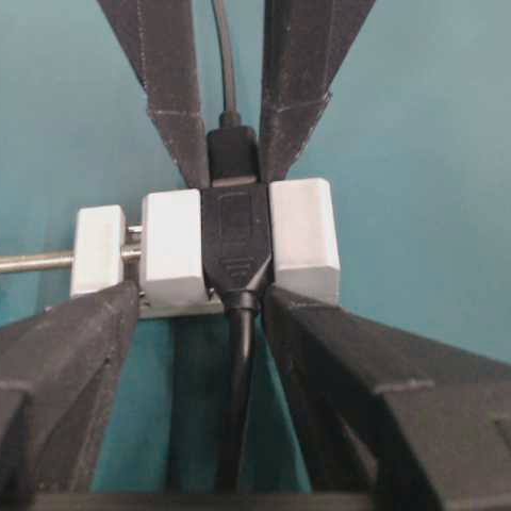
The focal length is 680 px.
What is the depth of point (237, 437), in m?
0.158
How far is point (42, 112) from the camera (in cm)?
21.5
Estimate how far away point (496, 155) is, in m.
0.192
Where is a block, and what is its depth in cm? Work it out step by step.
Pixel: (302, 223)
Opposite edges: (272, 244), (336, 240)
Apparent size = √((336 − 272)² + (244 − 240)²) = 64 px
Real size ≈ 1.5 cm
Depth = focal length × real size ÷ apparent size = 680 × 1.5 ÷ 64 = 15.9 cm
